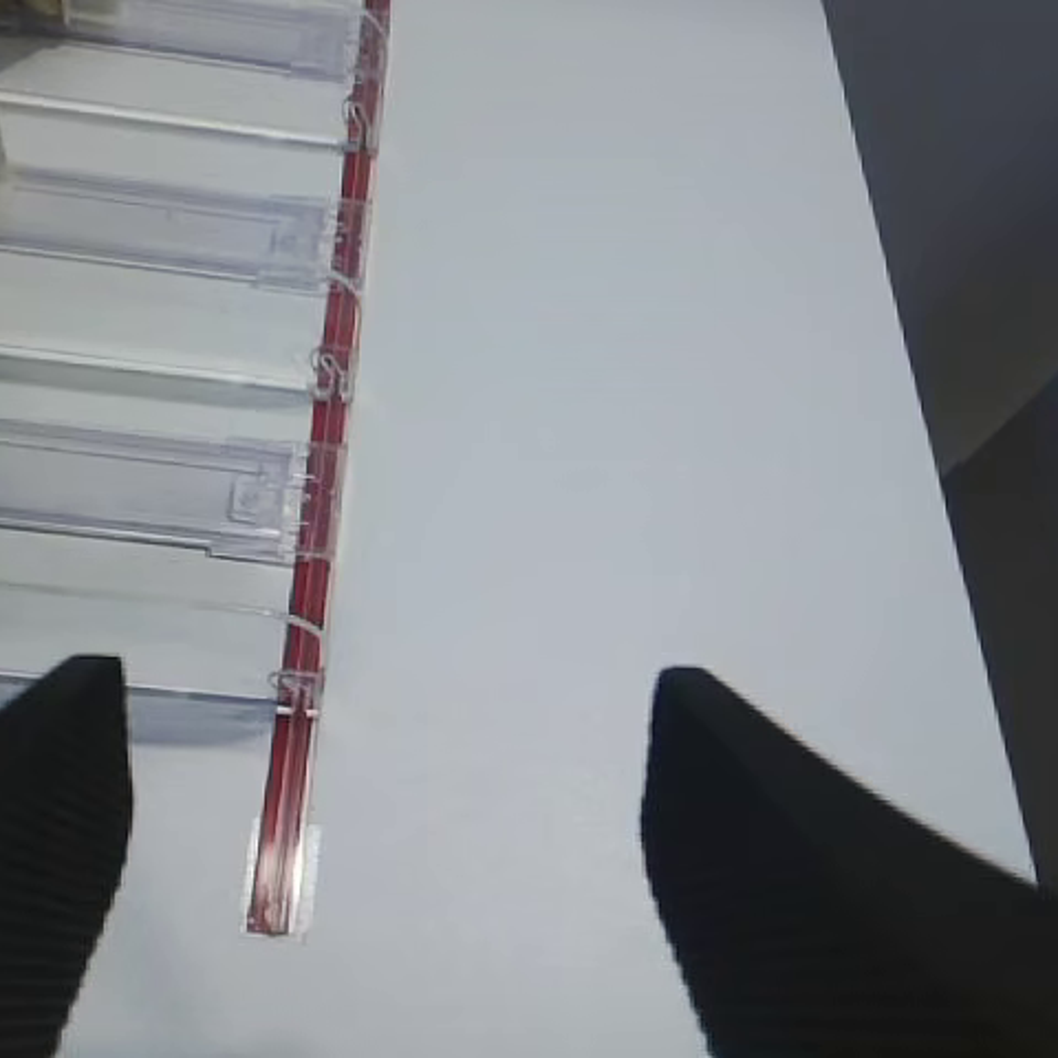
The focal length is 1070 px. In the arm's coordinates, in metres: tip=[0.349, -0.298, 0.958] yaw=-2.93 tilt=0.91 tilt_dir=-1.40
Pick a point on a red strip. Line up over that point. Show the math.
Red strip: pixel (320, 574)
Spot straight below the gripper: (358, 939)
Offset right in the picture ≈ -0.014 m
Offset up in the picture ≈ 0.099 m
Picture right, in the arm's axes = (cos(yaw), sin(yaw)) = (cos(-2.93), sin(-2.93)) = (-0.978, -0.210)
Picture up, in the arm's axes = (-sin(yaw), cos(yaw)) = (0.210, -0.978)
Move = offset right × picture right + offset up × picture up = -0.014 × (-0.978, -0.210) + 0.099 × (0.210, -0.978) = (0.034, -0.094) m
Target = tip + move = (0.349, -0.298) + (0.034, -0.094) = (0.383, -0.392) m
Length of the move = √(0.034² + (-0.094)²) = 0.100 m
Lined up before moving (within 0.02 m)? 0.100 ≥ 0.02, so no
